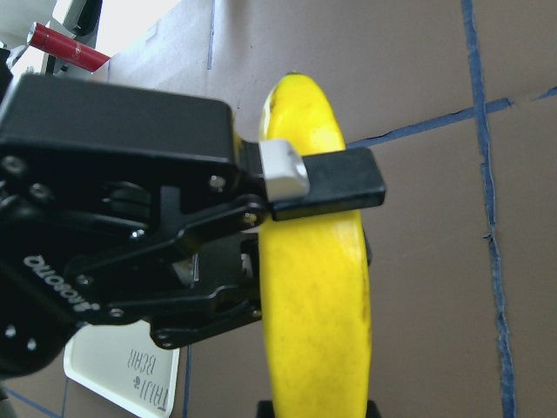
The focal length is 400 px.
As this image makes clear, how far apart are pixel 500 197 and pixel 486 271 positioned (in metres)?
0.061

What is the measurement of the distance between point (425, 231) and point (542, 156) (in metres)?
0.108

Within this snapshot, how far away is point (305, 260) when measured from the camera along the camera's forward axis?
0.128m

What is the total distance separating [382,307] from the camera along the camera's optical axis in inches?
14.83

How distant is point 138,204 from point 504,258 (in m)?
0.296

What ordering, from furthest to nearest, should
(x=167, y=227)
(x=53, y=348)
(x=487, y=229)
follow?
(x=487, y=229)
(x=53, y=348)
(x=167, y=227)

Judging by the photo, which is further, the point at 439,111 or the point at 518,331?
the point at 439,111

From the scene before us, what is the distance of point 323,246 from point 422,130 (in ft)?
0.971

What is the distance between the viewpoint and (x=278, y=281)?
12.7cm

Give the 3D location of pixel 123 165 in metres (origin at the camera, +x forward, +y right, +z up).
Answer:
(0.108, -0.042, 0.011)

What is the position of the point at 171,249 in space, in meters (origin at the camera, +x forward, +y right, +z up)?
(0.125, -0.033, -0.013)

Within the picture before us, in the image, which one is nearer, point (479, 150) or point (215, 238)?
point (215, 238)

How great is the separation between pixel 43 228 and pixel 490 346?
31.8 centimetres

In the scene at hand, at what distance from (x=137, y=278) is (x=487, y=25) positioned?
1.228ft

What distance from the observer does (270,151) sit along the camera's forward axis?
12.8 cm

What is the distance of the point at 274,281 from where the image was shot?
0.128 m

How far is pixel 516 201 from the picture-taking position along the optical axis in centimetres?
31.7

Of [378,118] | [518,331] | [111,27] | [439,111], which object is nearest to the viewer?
[518,331]

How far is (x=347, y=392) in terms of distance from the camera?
12.3 cm

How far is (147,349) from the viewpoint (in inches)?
24.43

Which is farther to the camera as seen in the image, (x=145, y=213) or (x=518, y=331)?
(x=518, y=331)

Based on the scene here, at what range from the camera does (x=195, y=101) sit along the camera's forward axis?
0.397 ft

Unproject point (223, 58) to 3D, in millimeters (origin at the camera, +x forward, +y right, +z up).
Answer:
(637, -89, 236)
